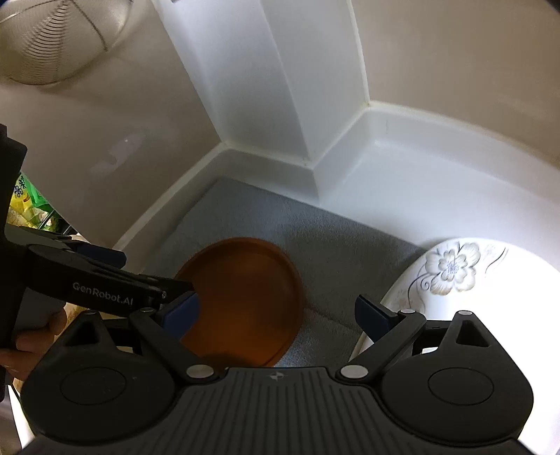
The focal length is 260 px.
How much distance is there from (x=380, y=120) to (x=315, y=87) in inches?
5.17

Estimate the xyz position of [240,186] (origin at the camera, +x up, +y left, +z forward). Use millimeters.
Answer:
(66, 46, 341)

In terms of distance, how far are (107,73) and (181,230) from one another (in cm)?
21.7

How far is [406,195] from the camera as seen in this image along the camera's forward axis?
0.929 feet

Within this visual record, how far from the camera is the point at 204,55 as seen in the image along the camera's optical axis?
0.747 ft

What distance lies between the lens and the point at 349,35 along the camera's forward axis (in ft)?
0.777

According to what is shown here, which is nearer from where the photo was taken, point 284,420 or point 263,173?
point 284,420

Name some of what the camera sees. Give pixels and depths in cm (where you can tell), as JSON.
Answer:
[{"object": "wire basket", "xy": [60, 39]}, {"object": "mat", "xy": [315, 224], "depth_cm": 27.8}, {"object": "white pillar", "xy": [263, 88], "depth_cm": 22.8}]

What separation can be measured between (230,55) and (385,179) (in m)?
0.231

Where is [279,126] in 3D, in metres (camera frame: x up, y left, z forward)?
(0.115, -0.004, 0.262)

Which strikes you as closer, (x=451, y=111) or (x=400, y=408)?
(x=400, y=408)

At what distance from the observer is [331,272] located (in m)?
0.241

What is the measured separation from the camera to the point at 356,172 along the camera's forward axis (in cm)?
32.9

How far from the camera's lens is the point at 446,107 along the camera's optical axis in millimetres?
243

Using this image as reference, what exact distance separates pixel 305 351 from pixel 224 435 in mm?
179

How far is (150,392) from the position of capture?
0.046 metres

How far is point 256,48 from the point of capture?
191 mm

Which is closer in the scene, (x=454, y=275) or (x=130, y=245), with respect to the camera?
(x=454, y=275)
